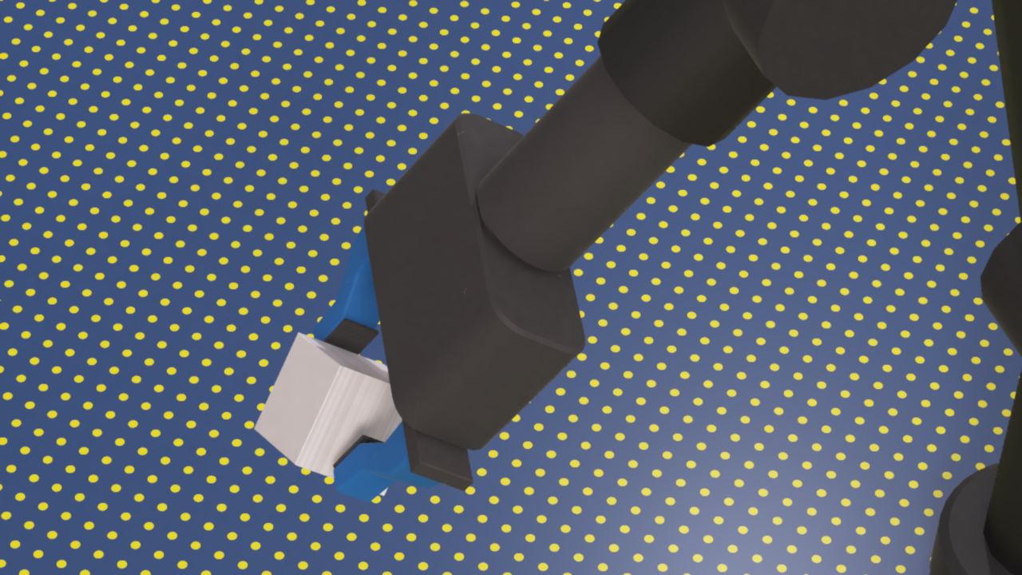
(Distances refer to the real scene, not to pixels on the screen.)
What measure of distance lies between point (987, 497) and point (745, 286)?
0.180m

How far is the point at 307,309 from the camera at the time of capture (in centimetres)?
147.6

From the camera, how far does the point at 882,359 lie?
146.7cm

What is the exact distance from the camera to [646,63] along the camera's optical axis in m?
0.979

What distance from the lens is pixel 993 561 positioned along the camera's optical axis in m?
1.349

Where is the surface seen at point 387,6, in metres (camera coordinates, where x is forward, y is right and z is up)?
(1.612, -0.062, 0.142)

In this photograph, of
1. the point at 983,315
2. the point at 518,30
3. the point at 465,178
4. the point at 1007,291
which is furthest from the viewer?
the point at 518,30

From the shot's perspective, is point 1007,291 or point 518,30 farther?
point 518,30

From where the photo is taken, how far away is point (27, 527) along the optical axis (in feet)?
4.550

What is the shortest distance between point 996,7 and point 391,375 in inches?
9.64

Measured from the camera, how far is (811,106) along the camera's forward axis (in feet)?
5.168

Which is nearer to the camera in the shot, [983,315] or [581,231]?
[581,231]

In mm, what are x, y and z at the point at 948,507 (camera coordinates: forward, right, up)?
(1369, 188, -94)

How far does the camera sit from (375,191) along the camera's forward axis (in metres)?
1.112

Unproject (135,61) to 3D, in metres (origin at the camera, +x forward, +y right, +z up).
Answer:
(1.580, -0.186, 0.112)

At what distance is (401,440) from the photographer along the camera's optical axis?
1.045m

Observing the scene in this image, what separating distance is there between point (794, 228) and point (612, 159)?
52.9 centimetres

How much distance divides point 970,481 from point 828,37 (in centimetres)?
46.8

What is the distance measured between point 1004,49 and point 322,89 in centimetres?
53.6

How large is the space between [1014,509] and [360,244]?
1.153 feet

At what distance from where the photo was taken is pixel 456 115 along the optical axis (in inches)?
61.52

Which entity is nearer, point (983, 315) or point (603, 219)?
point (603, 219)

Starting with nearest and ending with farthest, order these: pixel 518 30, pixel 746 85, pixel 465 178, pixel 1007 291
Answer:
pixel 746 85
pixel 465 178
pixel 1007 291
pixel 518 30
